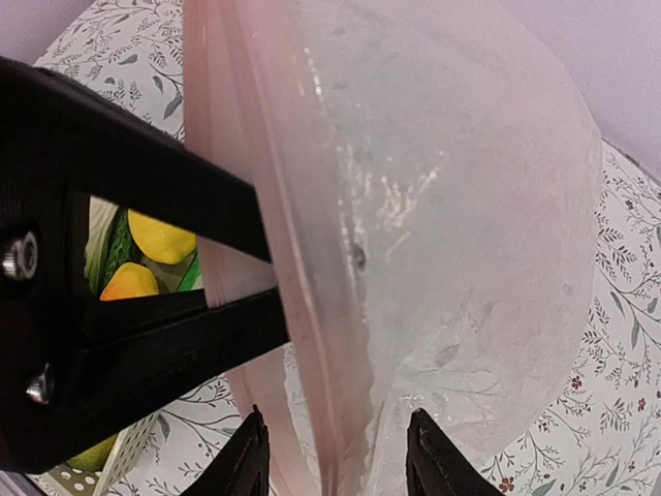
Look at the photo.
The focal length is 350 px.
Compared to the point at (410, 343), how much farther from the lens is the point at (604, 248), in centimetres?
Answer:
4.8 cm
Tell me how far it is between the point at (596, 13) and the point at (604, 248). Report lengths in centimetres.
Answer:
27.2 cm
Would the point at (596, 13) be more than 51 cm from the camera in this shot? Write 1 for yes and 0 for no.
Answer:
0
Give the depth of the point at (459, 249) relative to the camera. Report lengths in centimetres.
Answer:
30.3 cm
